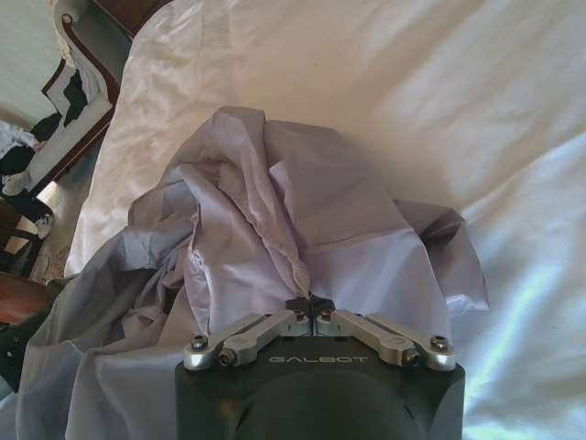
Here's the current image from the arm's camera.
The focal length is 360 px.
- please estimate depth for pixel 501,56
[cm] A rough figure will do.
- around 30 centimeters
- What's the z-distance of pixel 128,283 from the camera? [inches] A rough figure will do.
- around 16 inches
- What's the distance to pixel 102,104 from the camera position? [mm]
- around 2836 millimeters
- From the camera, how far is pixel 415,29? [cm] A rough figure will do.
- around 39 centimeters
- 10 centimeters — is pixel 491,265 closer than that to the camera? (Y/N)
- N
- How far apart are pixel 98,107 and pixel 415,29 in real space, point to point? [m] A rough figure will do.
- around 3.06 meters
